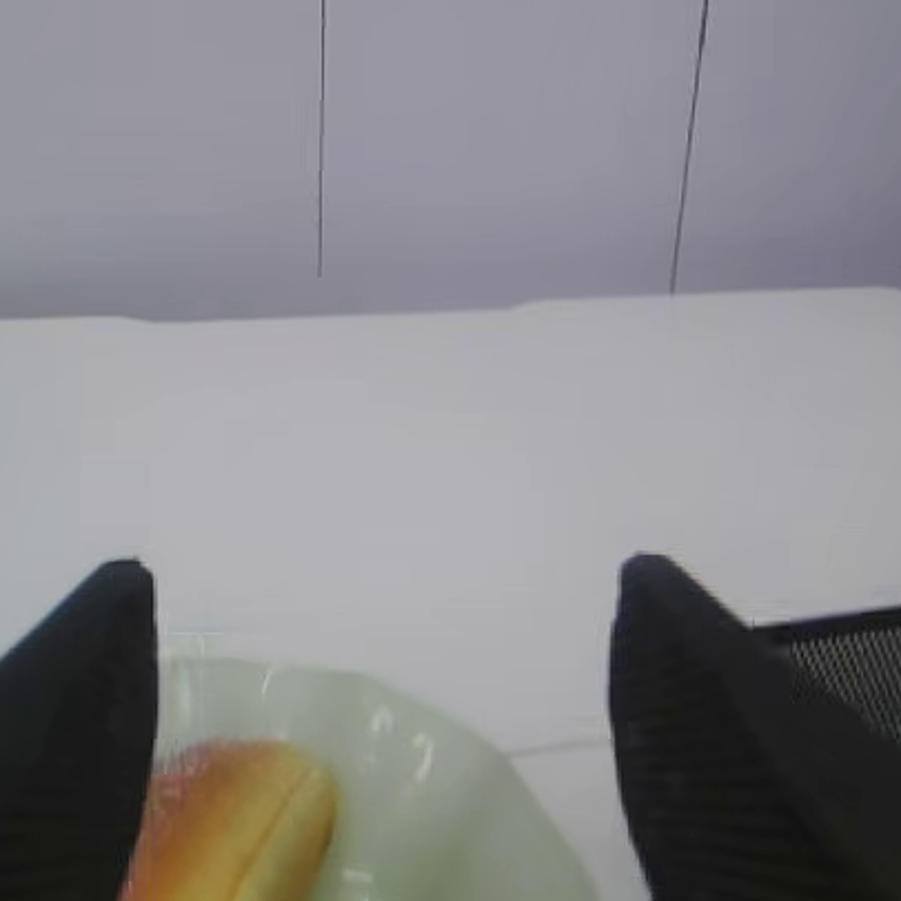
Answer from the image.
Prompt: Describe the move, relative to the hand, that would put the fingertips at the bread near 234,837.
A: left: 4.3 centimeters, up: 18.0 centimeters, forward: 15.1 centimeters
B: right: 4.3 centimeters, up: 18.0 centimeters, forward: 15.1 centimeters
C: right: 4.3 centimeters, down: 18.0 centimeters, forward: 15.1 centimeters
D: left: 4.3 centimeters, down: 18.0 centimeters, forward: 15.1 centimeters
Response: D

